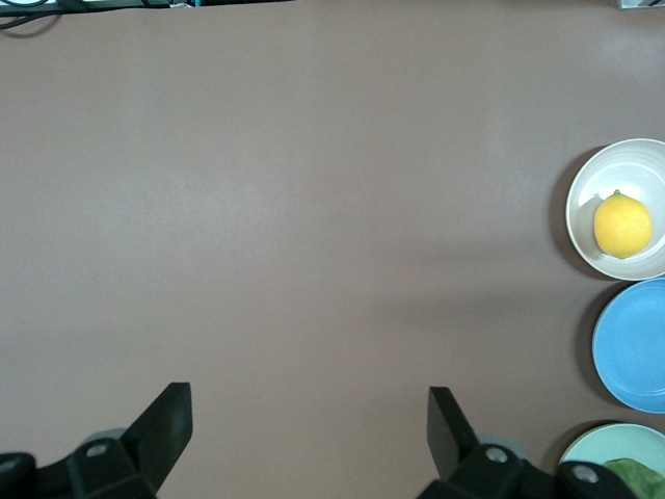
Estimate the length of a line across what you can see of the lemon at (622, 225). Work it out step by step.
Real size ≈ 7.8 cm
Endpoints: (608, 254), (635, 200)
Size in pixels = √((635 − 608)² + (254 − 200)²) = 60 px
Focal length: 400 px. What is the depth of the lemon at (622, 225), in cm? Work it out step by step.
Distance from the camera = focal length × real size ÷ size in pixels = 400 × 7.8 ÷ 60 = 52.0 cm
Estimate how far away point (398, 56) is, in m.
0.569
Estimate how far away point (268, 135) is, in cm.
57.6
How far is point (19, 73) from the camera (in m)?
0.570
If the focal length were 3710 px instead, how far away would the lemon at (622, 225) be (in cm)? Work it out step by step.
Distance from the camera = focal length × real size ÷ size in pixels = 3710 × 7.8 ÷ 60 = 482.3 cm
